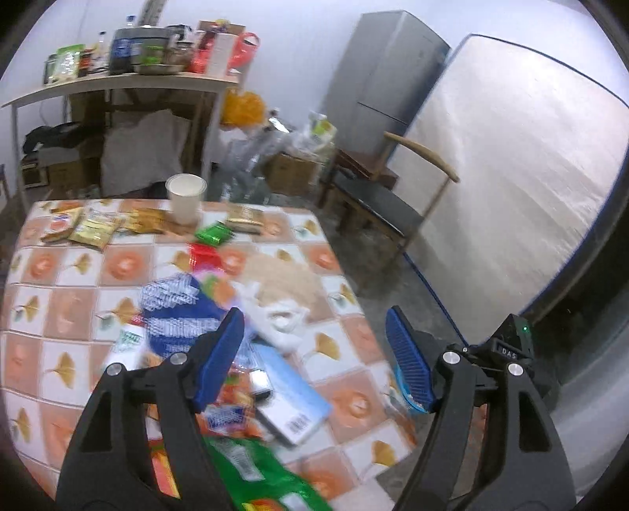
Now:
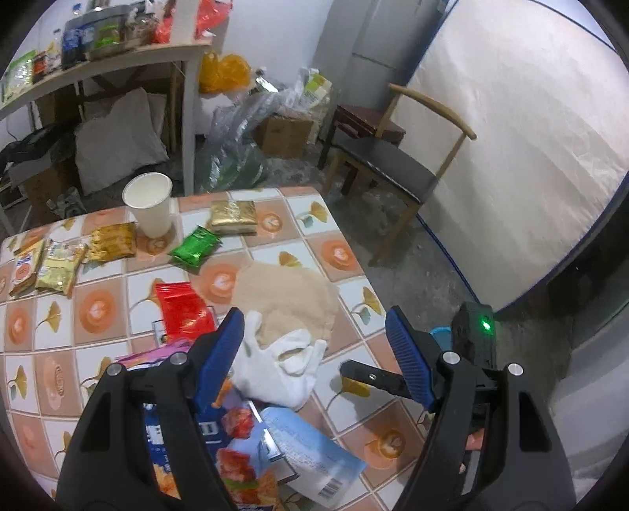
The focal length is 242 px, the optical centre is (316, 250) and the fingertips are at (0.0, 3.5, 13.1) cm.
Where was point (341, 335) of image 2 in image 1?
[320, 311]
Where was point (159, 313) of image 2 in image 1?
[181, 273]
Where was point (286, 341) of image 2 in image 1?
[278, 305]
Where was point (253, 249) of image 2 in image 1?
[259, 244]
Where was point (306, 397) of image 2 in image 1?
[289, 349]
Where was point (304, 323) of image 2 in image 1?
[293, 297]
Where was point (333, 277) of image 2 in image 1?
[318, 272]
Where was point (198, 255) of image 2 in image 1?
[218, 239]
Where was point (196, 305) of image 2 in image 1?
[214, 268]
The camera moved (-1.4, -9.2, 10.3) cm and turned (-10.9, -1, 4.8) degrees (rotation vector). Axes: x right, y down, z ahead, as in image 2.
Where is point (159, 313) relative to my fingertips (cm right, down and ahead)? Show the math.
Same point in image 1: (181, 273)
Lens distortion: too large to triangulate
Estimated depth ~ 25.7 cm
Right of the camera ~ -20.2 cm
Down from the camera ~ 8.2 cm
From the fingertips = (right, down, depth) - fingertips = (-20.2, 8.2, 25.7) - (0.0, 3.5, 13.1) = (-20.2, 4.7, 12.6) cm
If I closed now, would that point be between the fingertips? no
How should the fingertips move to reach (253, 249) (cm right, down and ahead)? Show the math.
Same point in image 1: (259, 244)
Lens distortion: small
With the camera's turn undone = (259, 244) rotated by (10.9, 1, -4.8) degrees = (260, 202)
Shift in y = 202 - 249 = -47 px
Pixels from centre = 202 - 250 = -48 px
Depth = (focal length * move down - pixels from centre * move ahead) / shift = (242 * (-9.2) - (-48) * 10.3) / (-47) = (-2226.4 - (-494.4)) / (-47) = -1732 / (-47) = 36.9 cm
Right of the camera = (x - centre x) * depth / focal length = (253 - 316) * 36.9 / 242 = -9.6 cm
Down from the camera = (y - centre y) * depth / focal length = (249 - 250) * 36.9 / 242 = -0.2 cm
From the fingertips = (right, down, depth) - fingertips = (-9.6, -0.2, 36.9) - (0.0, 3.5, 13.1) = (-9.6, -3.7, 23.8) cm
If I closed now, would that point be between the fingertips? no
